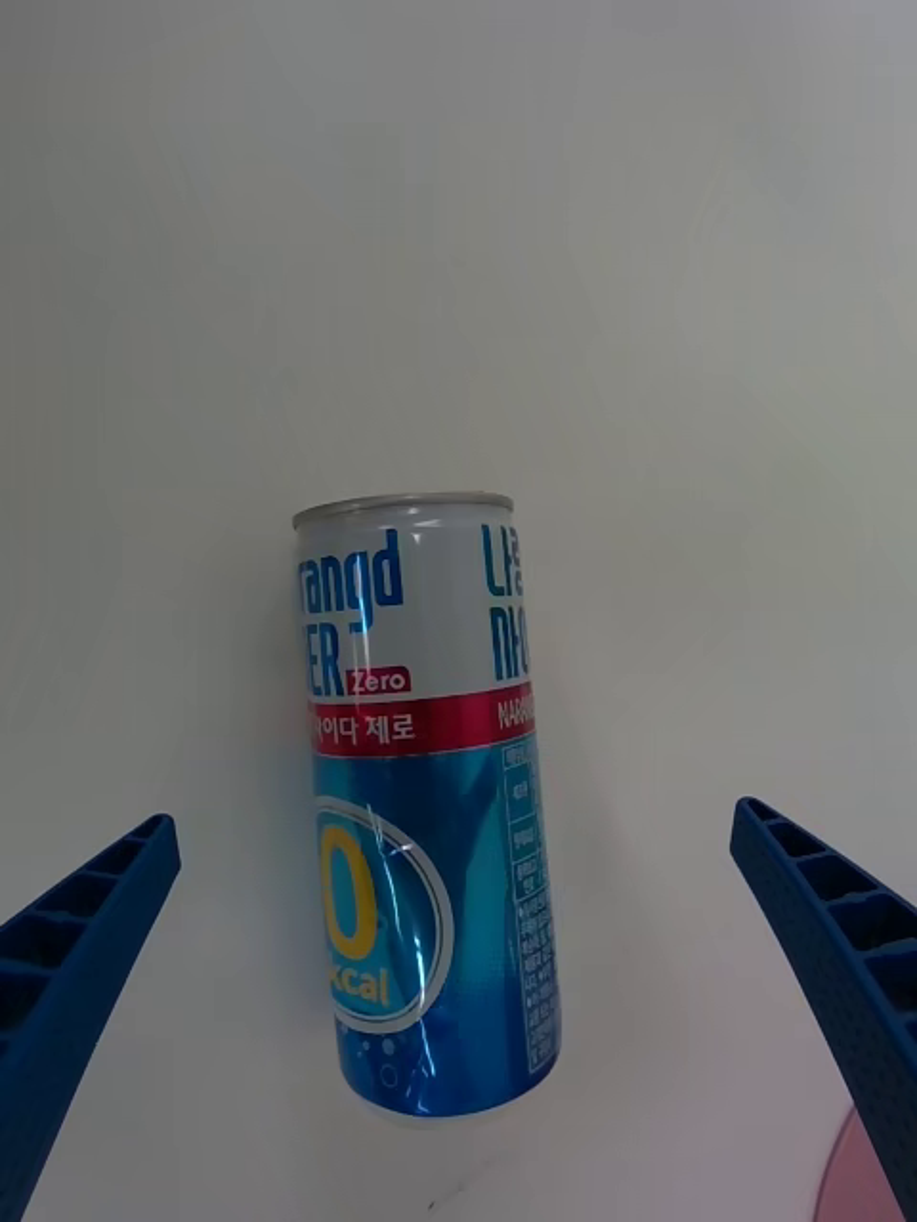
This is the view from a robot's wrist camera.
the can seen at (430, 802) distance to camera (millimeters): 154
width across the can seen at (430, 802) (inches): 2.0
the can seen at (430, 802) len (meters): 0.128
